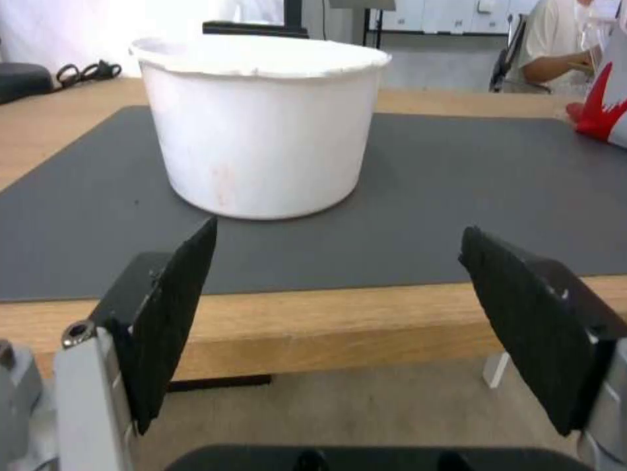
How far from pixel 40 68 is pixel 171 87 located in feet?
1.775

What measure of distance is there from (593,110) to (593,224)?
32.4 cm

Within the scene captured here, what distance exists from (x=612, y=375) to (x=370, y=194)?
0.253 meters

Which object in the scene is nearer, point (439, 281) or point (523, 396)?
point (439, 281)

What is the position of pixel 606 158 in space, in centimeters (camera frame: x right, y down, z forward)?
(42.0, -8.3, 45.7)

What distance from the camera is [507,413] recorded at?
1.122 meters

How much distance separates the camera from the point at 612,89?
480mm

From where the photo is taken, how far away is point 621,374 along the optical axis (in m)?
0.070

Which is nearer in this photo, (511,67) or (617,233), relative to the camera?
(617,233)

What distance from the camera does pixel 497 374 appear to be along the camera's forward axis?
1174mm

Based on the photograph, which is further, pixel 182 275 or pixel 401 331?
pixel 401 331

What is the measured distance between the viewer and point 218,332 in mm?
177

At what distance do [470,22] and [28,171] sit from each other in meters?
3.077

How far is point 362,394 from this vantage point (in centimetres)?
113.6

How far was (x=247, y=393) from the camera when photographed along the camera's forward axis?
1107 mm

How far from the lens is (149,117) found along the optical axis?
0.472 metres

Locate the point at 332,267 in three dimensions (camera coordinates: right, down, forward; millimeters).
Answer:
(13, 17, 227)

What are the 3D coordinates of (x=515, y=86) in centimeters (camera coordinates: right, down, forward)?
(120.8, -66.9, 190.5)

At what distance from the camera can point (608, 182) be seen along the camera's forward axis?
38.1cm

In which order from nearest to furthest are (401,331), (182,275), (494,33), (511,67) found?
(182,275) < (401,331) < (511,67) < (494,33)

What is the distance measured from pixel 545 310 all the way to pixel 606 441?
0.98 inches

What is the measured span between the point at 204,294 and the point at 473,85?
11.158 ft

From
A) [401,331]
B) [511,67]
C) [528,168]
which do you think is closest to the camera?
[401,331]
